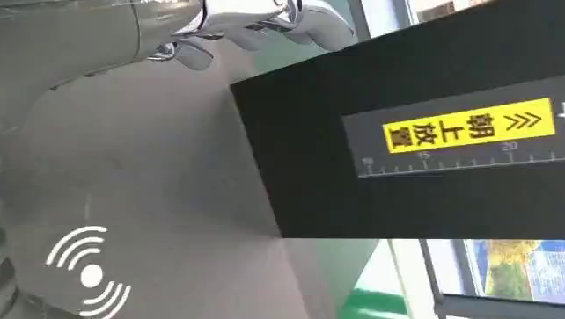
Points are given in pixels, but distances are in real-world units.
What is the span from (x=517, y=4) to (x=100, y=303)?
29.7cm

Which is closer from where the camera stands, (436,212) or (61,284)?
(61,284)

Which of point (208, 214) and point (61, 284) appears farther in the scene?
point (208, 214)

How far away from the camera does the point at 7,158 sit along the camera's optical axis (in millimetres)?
187

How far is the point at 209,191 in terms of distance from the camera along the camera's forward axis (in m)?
0.305

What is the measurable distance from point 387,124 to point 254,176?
133 mm

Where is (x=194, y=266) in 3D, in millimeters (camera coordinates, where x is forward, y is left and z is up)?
(283, 67, -80)

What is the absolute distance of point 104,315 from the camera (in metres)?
0.221

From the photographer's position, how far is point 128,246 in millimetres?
239

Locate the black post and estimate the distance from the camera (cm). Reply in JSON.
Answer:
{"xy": [443, 141], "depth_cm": 26.4}

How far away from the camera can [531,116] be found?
0.233 metres

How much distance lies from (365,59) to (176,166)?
159 mm

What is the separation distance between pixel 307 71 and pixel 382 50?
60 millimetres

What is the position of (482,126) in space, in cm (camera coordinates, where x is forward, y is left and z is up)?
(24.8, -12.8, 2.2)

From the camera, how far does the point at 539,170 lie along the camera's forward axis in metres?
0.242

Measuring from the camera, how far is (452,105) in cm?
25.2

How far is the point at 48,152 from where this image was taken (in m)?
0.205
